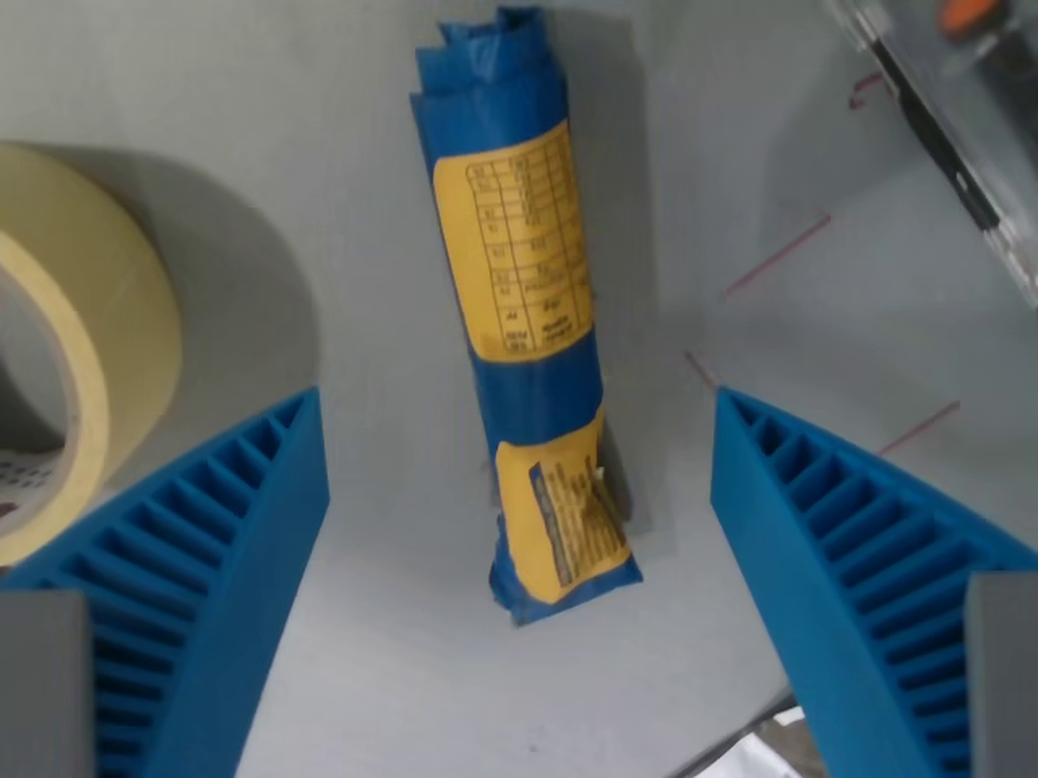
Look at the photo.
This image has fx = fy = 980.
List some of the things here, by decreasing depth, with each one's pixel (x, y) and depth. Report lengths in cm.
masking tape roll: [96, 287], 22.4 cm
clear plastic case: [964, 73], 22.1 cm
blue and yellow wrapper: [490, 111], 20.8 cm

